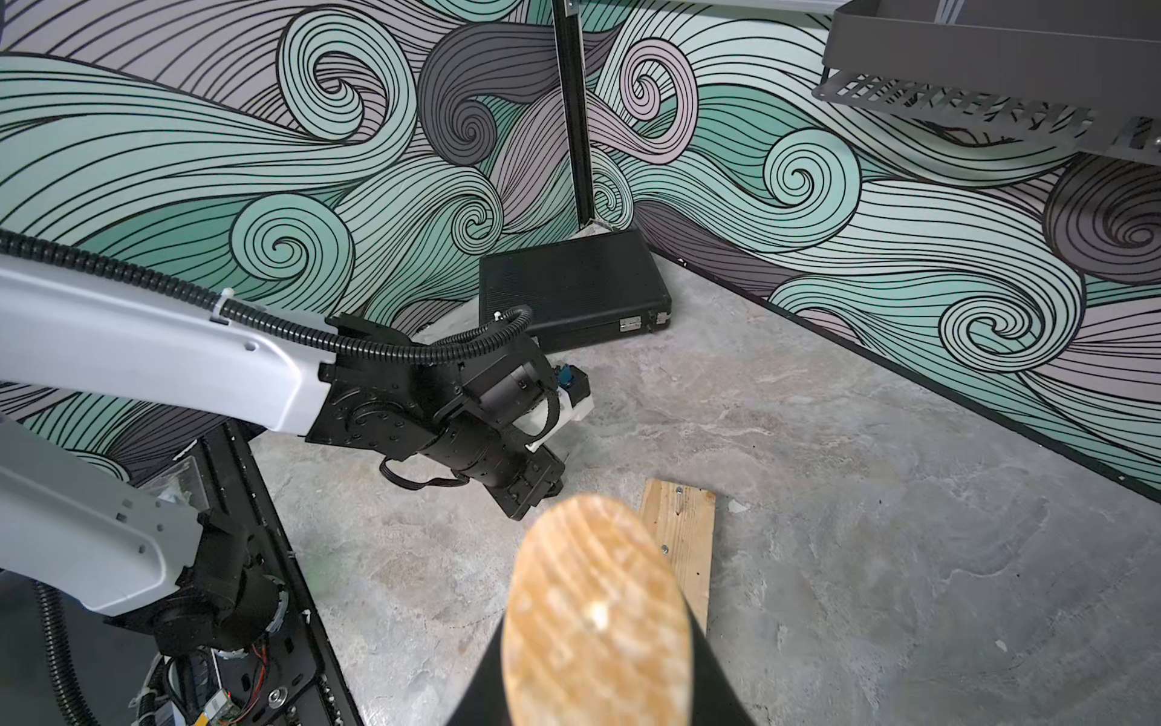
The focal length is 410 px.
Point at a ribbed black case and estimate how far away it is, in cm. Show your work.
Location: (590, 285)
Edge pixels: (480, 311), (660, 276)
Apparent size = sqrt((660 - 480)^2 + (311 - 276)^2) = 183 px
Physical size: about 29.9 cm
Depth = focal length * physical size / apparent size = 410 * 29.9 / 183 = 67.0 cm
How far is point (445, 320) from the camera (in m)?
0.72
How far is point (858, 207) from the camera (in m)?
0.55
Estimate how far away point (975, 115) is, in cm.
32.4
